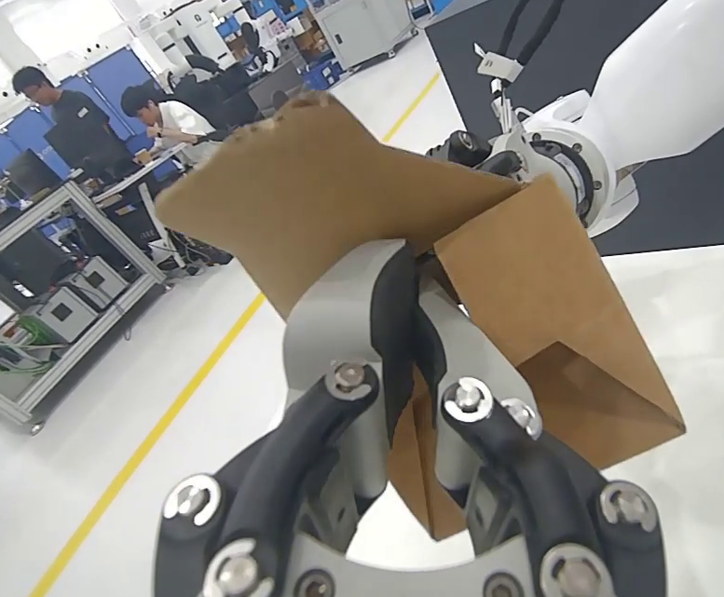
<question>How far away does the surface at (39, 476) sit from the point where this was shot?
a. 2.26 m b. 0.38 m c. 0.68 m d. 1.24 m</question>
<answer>a.</answer>
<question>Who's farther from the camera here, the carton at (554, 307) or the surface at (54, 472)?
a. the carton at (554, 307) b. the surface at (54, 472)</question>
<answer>b.</answer>
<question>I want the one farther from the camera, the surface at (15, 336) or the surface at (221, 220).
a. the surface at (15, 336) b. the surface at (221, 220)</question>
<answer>a.</answer>
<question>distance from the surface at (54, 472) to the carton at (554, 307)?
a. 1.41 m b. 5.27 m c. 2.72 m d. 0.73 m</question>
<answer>c.</answer>
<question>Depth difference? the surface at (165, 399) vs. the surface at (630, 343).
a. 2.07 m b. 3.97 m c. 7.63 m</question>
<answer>a.</answer>
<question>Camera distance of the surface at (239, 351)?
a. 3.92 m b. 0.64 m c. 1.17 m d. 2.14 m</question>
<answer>d.</answer>
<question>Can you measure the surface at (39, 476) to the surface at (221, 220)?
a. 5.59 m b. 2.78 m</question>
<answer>b.</answer>
